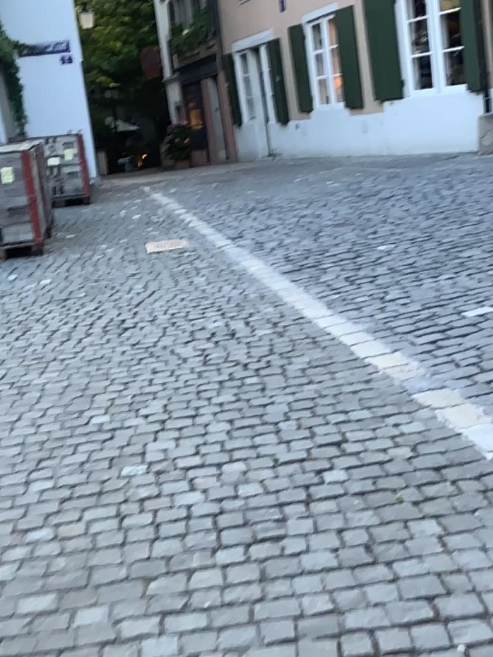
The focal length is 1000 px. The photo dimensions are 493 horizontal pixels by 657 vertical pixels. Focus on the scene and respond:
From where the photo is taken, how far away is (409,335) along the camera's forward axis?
4768mm

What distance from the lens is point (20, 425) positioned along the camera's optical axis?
4128 millimetres

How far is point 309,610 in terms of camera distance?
2476mm

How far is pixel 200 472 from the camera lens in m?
3.43

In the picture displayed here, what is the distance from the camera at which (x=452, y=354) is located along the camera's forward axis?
14.4ft

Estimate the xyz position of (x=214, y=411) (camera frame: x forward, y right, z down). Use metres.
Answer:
(4.06, -0.12, 0.33)

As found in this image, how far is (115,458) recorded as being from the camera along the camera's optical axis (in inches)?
144

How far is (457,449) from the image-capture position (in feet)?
11.1

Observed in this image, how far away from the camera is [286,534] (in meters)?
2.90

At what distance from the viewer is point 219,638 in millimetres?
2393
